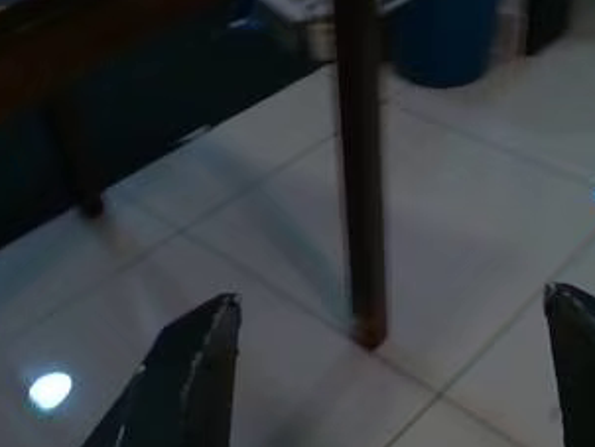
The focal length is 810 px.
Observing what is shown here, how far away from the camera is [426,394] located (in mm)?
1040

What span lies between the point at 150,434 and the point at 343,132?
0.811 m

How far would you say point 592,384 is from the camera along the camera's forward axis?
0.092m

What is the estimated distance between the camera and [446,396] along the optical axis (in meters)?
1.033

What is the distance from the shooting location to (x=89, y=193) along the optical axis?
1.402 meters

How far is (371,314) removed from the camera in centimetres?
106.7

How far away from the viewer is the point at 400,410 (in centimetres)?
102.4

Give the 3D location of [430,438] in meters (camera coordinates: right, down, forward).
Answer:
(0.162, 0.262, 0.985)

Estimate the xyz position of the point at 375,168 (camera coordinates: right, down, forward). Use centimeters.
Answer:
(8.7, -6.1, 90.7)

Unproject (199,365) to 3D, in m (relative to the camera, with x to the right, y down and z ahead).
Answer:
(-0.010, 0.015, 0.088)

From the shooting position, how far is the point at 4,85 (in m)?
0.490

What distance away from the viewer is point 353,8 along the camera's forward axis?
780 mm

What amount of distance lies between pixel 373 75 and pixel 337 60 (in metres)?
0.040

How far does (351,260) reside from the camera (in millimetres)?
1014
